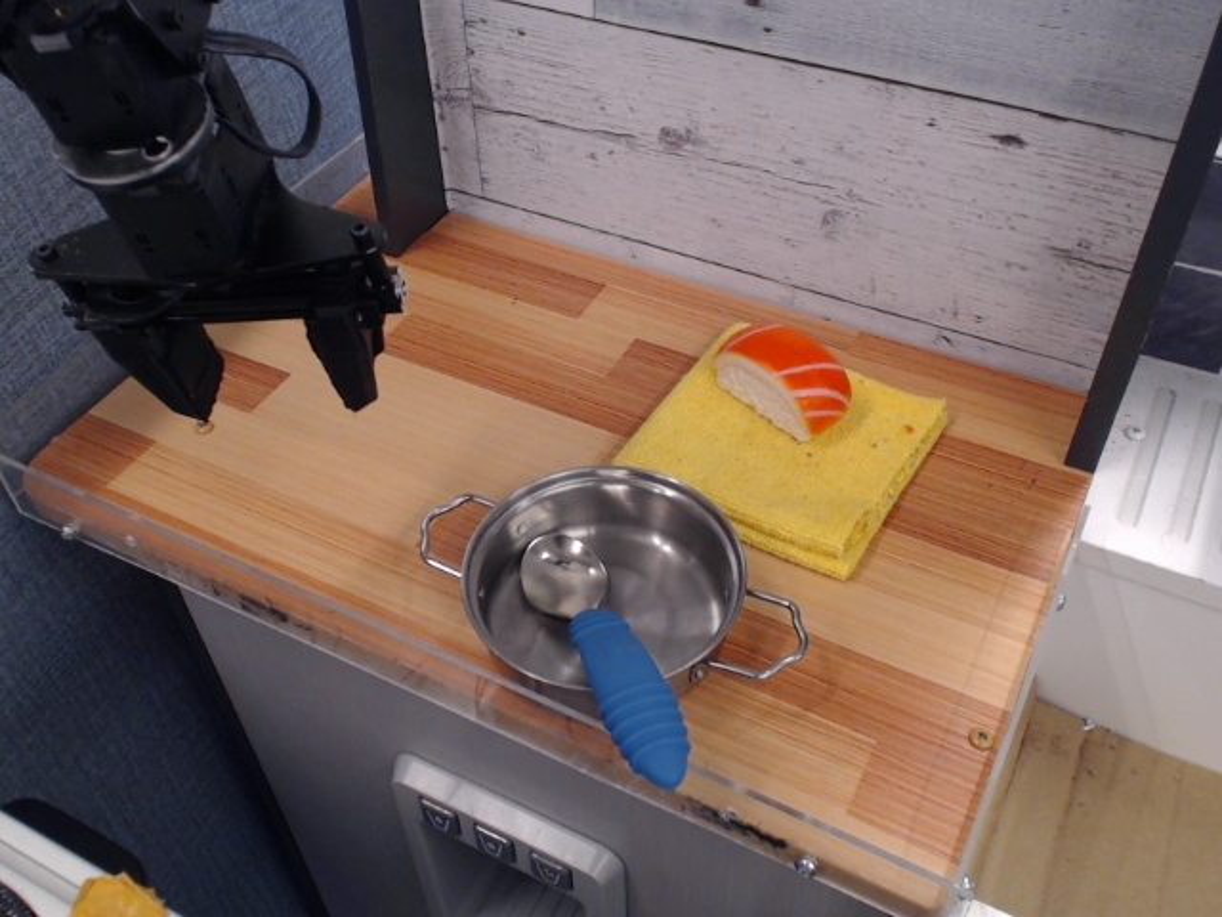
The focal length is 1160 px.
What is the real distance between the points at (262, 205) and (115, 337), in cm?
5.8
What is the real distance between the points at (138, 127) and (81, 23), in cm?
2.7
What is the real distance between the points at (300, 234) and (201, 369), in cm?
7.8
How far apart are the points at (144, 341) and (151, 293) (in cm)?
1.5
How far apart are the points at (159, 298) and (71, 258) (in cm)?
2.5
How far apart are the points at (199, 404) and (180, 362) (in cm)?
1.7
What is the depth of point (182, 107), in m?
0.28
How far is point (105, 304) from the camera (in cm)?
33.6
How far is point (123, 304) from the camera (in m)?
0.34
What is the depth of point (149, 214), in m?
0.30
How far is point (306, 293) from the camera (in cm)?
33.5
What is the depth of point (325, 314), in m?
0.33
